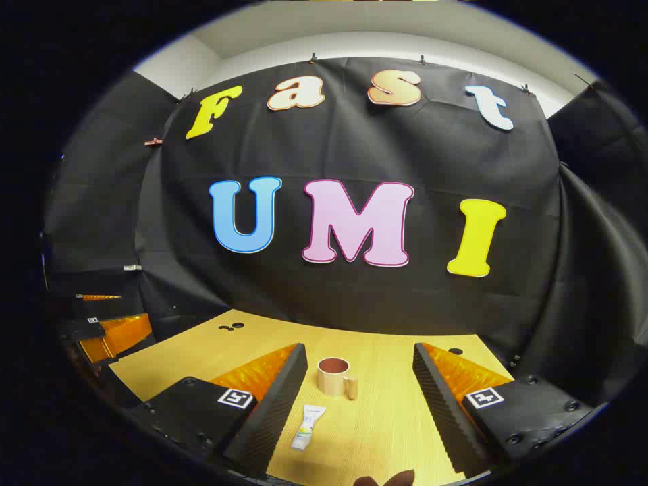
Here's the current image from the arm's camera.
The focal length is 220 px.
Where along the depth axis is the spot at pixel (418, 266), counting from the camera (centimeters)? 65.6 centimeters
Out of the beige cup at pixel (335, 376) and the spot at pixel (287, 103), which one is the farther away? The spot at pixel (287, 103)
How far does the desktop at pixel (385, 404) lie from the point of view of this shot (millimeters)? 352 millimeters
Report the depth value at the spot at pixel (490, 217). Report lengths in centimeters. 56.2 centimeters
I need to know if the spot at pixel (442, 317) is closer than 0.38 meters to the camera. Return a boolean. False
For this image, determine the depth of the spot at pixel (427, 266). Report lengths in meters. 0.647 meters
